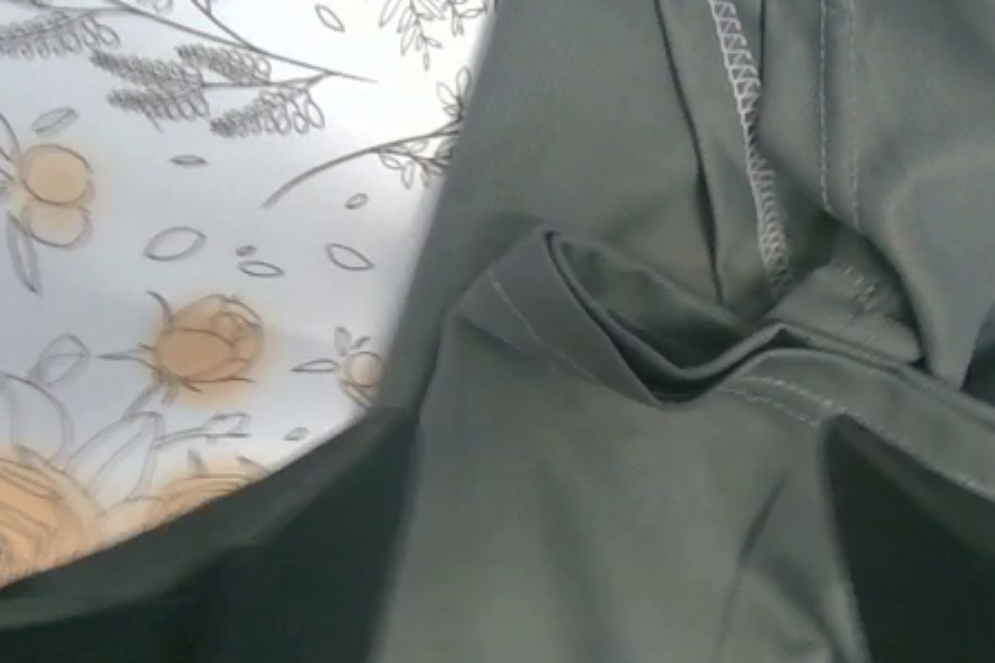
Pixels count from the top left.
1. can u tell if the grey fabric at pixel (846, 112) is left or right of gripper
Right, I think.
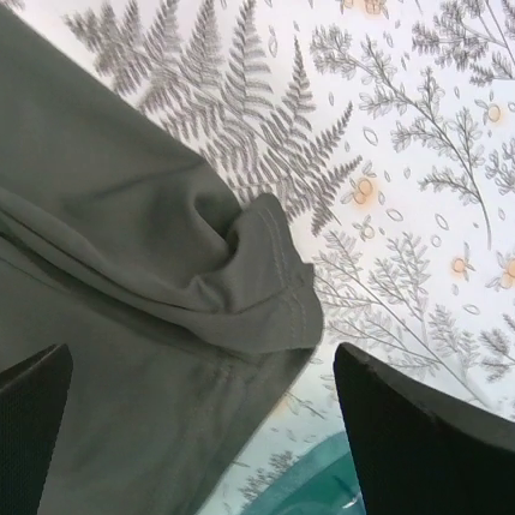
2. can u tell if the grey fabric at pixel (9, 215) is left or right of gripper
Left, I think.
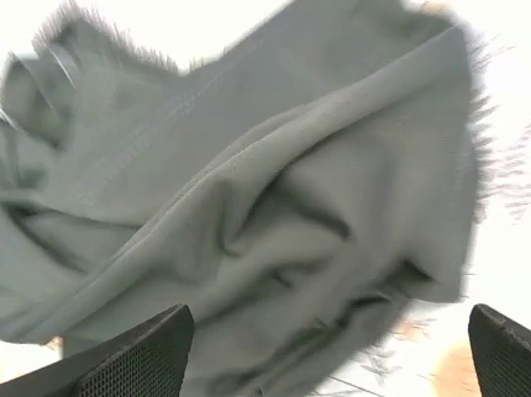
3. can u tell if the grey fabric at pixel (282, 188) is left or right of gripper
Left, I think.
